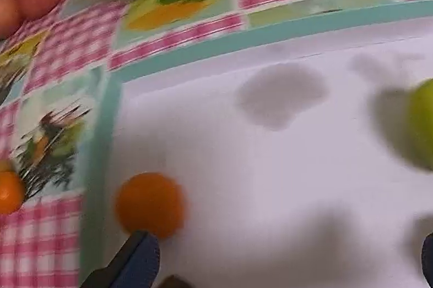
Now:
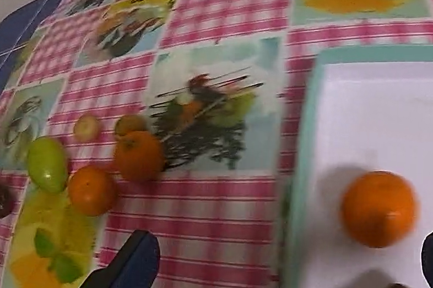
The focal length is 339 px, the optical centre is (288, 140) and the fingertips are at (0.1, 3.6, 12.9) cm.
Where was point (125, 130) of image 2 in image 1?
out of view
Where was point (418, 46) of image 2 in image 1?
[208, 43]
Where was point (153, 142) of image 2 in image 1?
[13, 179]
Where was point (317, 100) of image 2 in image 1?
[113, 120]
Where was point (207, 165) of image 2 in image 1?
[51, 190]
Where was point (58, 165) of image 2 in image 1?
out of view
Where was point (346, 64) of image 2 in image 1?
[139, 79]
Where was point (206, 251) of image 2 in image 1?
[53, 263]
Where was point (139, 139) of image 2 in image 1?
out of view
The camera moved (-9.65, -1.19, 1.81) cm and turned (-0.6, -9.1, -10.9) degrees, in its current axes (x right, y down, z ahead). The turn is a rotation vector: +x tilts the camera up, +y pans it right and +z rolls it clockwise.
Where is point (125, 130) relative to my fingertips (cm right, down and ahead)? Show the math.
In image 1: out of view, so can't triangulate
Depth ≈ 22.4 cm
Right of the camera ≈ -11.7 cm
Down from the camera ≈ -0.7 cm
From the fingertips = (right, down, depth) - fingertips = (-11.7, -0.7, 22.4) - (0.1, 3.6, 12.9) = (-11.8, -4.3, 9.5) cm
Between the fingers? no
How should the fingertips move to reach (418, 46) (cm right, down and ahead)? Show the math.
In image 1: (208, 43)
Lens distortion: too large to triangulate
Depth ≈ 19.8 cm
Right of the camera ≈ 8.3 cm
Down from the camera ≈ -5.9 cm
From the fingertips = (right, down, depth) - fingertips = (8.3, -5.9, 19.8) - (0.1, 3.6, 12.9) = (8.2, -9.5, 6.9) cm
Between the fingers? no
